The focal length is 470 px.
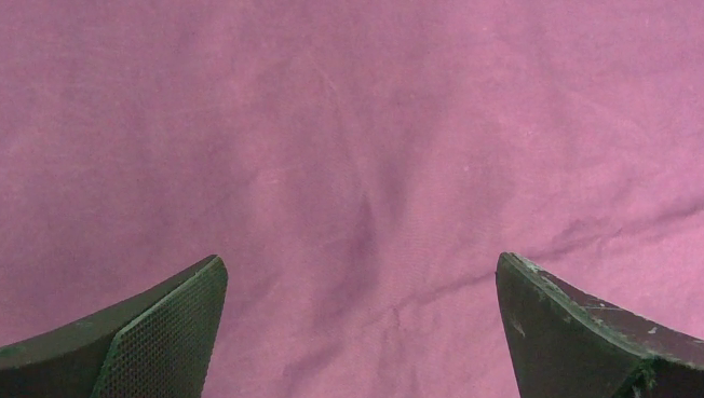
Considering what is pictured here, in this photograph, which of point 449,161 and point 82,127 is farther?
point 449,161

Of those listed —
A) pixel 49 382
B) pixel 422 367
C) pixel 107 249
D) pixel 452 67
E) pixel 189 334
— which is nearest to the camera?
pixel 49 382

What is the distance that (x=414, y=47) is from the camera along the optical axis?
0.284 metres

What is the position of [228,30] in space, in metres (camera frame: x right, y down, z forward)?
(-0.069, -0.094, 0.262)

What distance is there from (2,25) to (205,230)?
14.5cm

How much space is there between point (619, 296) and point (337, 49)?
9.38 inches

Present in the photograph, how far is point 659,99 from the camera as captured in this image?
31.9 centimetres

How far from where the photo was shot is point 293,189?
0.261m

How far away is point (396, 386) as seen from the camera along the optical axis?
0.862 ft

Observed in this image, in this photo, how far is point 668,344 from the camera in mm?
75

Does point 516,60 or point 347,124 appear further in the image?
point 516,60

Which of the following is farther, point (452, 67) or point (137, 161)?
point (452, 67)

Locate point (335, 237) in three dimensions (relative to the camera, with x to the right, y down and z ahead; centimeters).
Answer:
(-0.9, 2.2, 26.3)

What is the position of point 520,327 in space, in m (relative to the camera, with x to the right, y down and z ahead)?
(0.046, 0.035, 0.124)

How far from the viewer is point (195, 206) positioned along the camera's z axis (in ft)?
0.819

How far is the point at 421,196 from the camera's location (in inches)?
10.88

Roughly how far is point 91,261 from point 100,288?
1.5 centimetres

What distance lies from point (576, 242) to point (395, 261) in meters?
0.121

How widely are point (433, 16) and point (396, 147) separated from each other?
87 millimetres

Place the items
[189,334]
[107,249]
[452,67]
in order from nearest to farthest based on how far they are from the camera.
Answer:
1. [189,334]
2. [107,249]
3. [452,67]

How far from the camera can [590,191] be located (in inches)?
11.84

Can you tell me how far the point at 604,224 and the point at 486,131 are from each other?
0.333 ft

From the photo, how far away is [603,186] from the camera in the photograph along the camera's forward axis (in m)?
0.303
